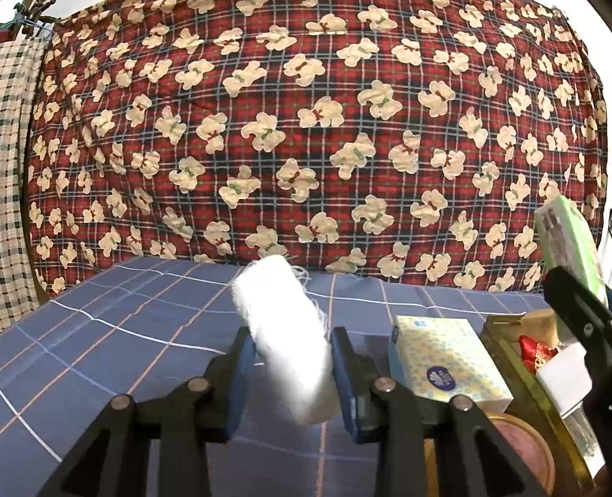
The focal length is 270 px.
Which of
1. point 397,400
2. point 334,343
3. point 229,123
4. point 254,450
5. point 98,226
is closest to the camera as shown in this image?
point 397,400

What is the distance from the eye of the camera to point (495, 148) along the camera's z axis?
1.323 ft

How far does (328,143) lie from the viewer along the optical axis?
0.420 m

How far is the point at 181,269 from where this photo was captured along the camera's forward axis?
474 millimetres

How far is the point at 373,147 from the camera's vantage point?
418 millimetres

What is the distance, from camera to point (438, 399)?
14.6 cm

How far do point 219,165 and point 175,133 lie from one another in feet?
0.384

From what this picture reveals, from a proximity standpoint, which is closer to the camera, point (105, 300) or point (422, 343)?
point (422, 343)

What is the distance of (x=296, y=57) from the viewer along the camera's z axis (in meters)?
0.387

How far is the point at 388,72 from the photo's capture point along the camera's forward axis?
375 millimetres

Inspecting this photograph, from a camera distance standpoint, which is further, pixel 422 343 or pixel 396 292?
pixel 396 292

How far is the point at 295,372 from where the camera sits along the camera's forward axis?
0.098 metres

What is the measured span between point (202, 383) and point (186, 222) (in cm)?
47.6

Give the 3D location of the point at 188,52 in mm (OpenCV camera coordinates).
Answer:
(-231, -410, 393)

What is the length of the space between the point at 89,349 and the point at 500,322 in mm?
506

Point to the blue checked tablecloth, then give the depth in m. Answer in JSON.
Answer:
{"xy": [104, 318], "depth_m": 0.276}

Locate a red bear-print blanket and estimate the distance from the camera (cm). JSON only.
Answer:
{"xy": [299, 123], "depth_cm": 41.1}

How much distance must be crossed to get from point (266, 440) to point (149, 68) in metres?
0.650

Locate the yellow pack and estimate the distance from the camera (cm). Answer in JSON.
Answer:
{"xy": [442, 361], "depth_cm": 18.3}

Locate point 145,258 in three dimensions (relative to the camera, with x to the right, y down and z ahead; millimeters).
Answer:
(-359, 18, 513)

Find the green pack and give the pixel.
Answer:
(568, 240)
